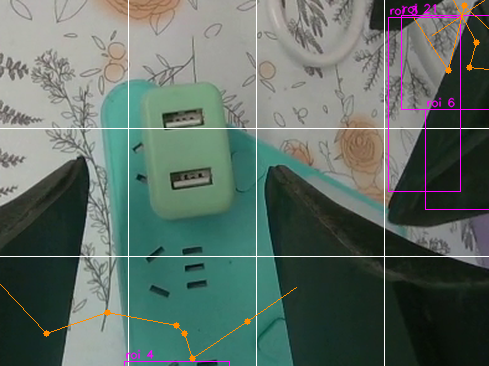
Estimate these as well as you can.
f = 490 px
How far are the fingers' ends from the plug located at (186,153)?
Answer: 0.8 cm
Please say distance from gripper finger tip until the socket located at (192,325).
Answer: 6.8 cm
